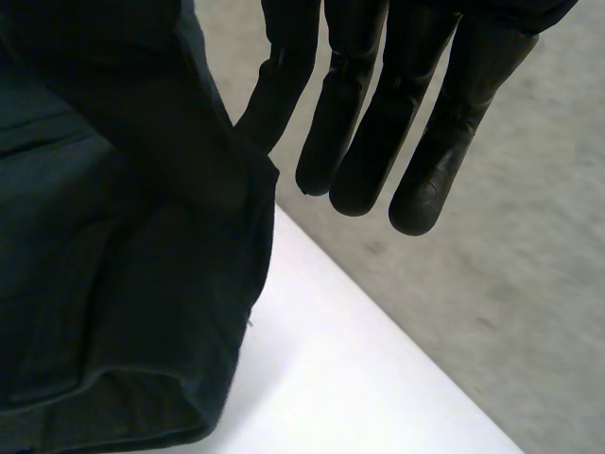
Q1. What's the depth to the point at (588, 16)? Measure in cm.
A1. Roughly 49.5 centimetres

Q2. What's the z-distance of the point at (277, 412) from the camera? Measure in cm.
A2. Roughly 39.9 centimetres

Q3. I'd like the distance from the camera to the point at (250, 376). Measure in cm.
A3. Roughly 40.9 centimetres

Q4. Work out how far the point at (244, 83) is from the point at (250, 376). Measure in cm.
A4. Roughly 52.2 centimetres

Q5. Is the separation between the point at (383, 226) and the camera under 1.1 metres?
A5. Yes

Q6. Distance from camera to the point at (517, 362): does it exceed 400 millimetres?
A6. Yes

